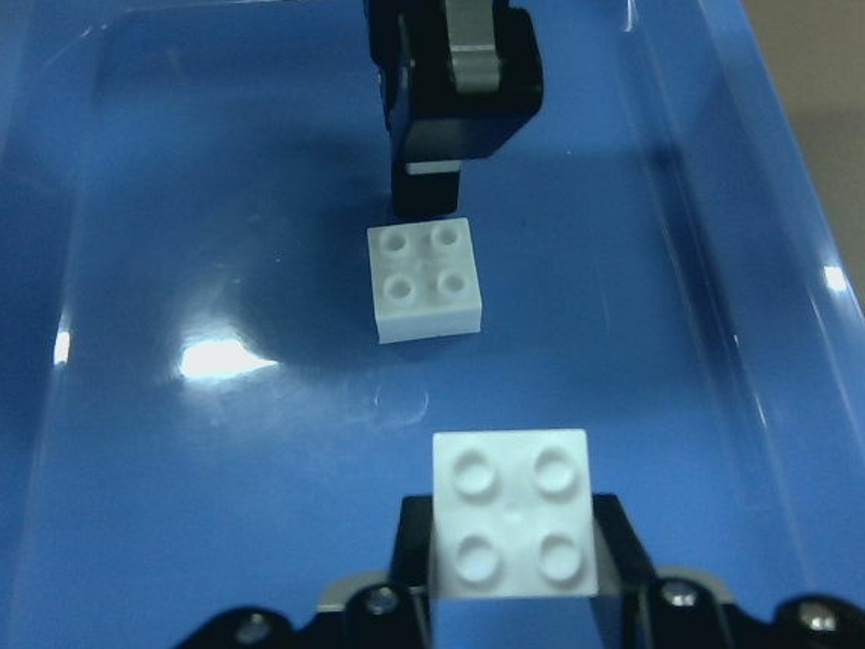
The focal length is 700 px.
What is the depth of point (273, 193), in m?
0.250
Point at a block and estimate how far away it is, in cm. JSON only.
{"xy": [512, 489], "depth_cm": 13.9}
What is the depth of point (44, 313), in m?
0.223
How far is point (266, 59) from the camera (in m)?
0.276
